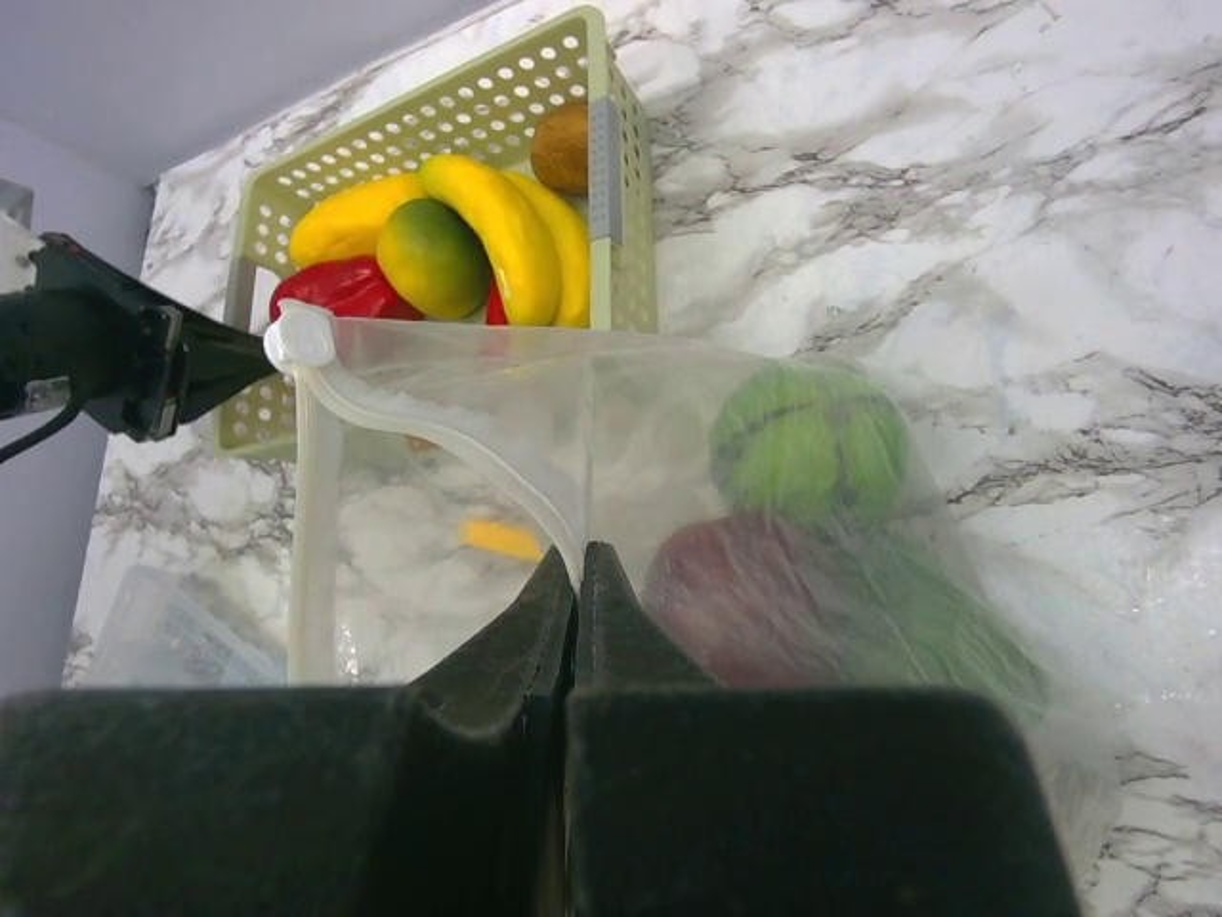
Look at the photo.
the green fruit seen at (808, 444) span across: 90 mm.
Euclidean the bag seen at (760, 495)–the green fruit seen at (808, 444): 33 mm.
